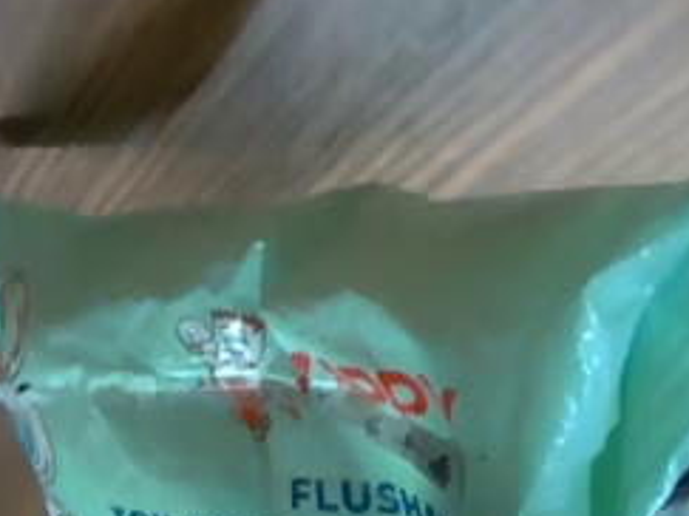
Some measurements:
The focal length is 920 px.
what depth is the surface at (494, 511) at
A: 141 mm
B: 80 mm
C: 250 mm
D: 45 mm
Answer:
B
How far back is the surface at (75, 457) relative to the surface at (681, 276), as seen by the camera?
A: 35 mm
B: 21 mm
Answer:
A
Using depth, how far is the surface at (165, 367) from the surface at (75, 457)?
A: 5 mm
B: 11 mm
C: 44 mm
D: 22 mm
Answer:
D
